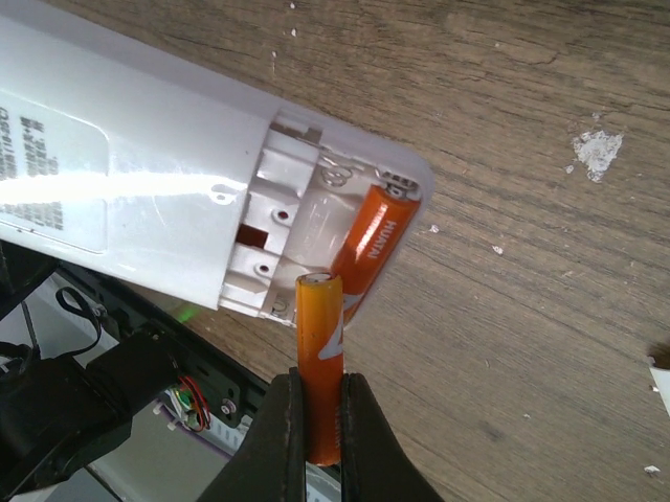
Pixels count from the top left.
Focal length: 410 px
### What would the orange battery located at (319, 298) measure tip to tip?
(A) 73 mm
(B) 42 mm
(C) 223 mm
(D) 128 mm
B

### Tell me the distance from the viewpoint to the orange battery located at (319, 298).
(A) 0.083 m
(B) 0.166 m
A

